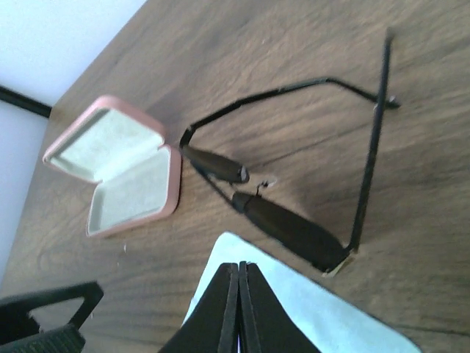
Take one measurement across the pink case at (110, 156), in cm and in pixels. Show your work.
True span ≈ 11.6 cm
Edge pixels: (84, 111), (149, 221)
Span in the image = √((149 - 84)² + (221 - 111)²) = 128 px
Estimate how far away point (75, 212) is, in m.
0.437
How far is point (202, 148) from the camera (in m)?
0.265
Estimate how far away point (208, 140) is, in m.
0.262
